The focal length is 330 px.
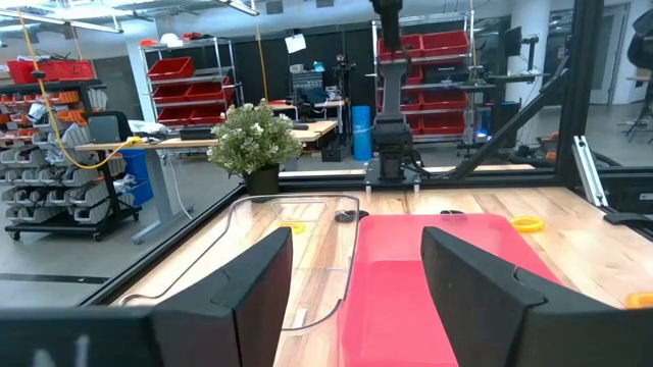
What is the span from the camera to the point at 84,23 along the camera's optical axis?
448.0 cm

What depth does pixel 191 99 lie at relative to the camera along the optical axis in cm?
458.9

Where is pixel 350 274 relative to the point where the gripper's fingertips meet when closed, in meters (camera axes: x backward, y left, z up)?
(-0.282, -0.015, -0.085)

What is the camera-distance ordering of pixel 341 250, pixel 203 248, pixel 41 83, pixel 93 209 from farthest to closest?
pixel 93 209, pixel 41 83, pixel 203 248, pixel 341 250

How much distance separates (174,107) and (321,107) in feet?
7.464

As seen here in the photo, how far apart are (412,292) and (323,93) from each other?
393.0 centimetres

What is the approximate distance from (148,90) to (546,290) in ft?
18.127

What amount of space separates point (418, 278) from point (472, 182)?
0.401 metres

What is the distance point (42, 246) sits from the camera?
2.824 meters

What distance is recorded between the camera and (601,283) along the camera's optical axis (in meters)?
0.397

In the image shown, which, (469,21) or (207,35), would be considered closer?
(469,21)

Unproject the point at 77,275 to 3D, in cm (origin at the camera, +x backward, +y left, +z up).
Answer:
(-231.5, 178.7, -63.1)

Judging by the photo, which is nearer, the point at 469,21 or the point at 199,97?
the point at 469,21

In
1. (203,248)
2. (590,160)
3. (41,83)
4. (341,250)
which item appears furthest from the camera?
(41,83)

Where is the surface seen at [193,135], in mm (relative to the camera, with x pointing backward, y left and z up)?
(-2388, 986, 376)

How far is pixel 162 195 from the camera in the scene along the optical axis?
3.017 meters

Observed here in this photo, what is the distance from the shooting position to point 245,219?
0.672m

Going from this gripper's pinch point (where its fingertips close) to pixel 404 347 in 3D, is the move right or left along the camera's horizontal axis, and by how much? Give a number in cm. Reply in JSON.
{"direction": "right", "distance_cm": 6.5}

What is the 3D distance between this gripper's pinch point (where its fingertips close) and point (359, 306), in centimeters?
29.8

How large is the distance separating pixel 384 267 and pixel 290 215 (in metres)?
0.265

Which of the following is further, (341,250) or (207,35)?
(207,35)

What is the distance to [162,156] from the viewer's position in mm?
3173

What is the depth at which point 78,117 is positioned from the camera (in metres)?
2.573

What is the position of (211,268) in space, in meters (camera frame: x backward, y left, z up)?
(-0.501, 0.179, -0.124)

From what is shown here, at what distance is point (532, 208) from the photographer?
61.8 centimetres

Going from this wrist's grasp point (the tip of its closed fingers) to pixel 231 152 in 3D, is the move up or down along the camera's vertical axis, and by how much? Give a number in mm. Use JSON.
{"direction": "up", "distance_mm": 91}

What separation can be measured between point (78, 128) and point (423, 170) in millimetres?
2840
